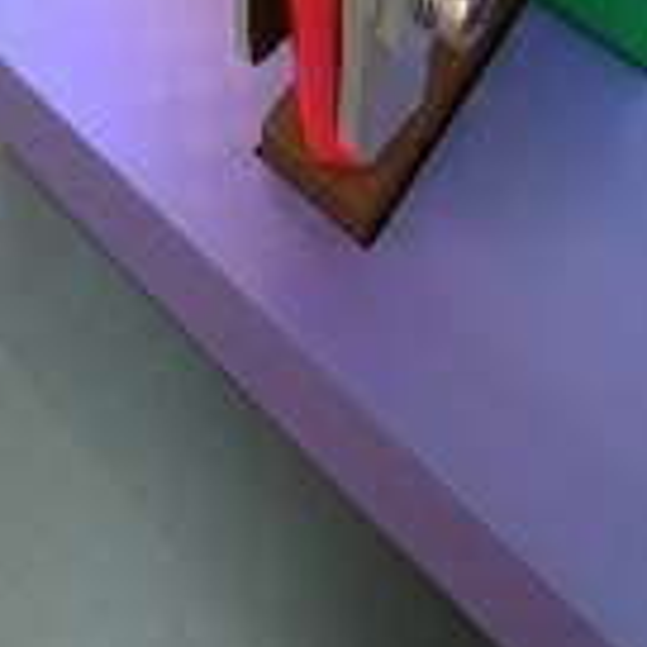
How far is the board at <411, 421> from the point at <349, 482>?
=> 4.2 cm
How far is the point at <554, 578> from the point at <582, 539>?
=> 0.8 cm
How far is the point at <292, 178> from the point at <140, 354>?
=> 7.3 cm
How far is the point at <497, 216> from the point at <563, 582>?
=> 6.1 cm
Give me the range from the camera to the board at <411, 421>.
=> 15.5 cm
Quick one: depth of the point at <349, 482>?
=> 19.3 cm
